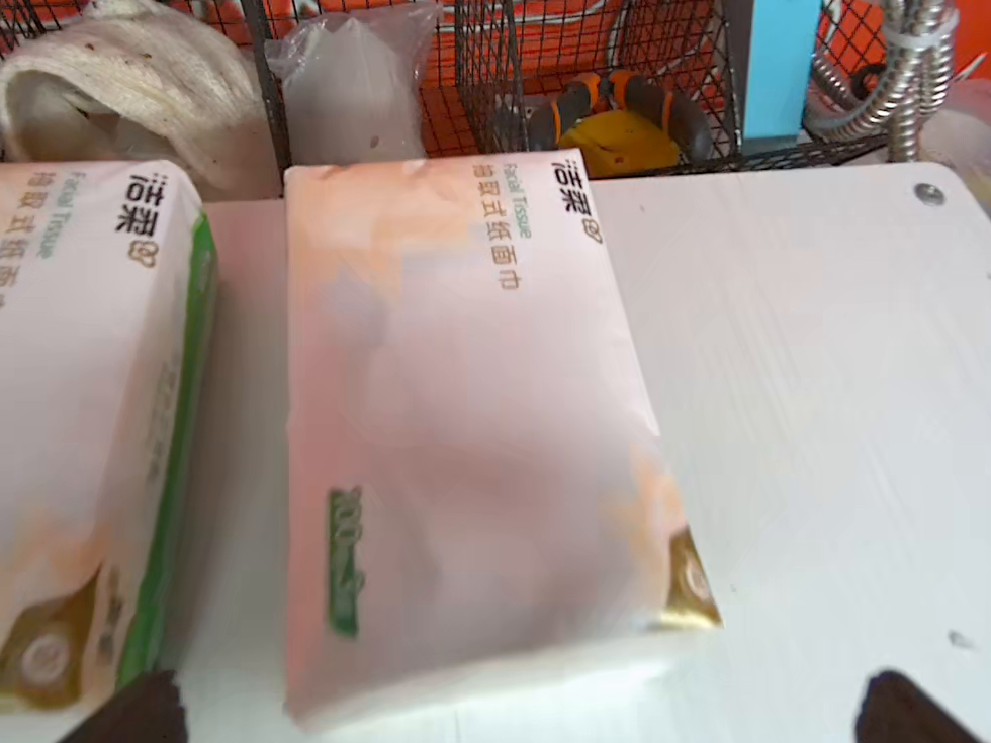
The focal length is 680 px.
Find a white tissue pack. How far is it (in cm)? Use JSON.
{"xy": [496, 562], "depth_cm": 13.2}
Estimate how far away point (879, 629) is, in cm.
18.9
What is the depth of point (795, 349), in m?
0.237
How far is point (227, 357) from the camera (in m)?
0.218
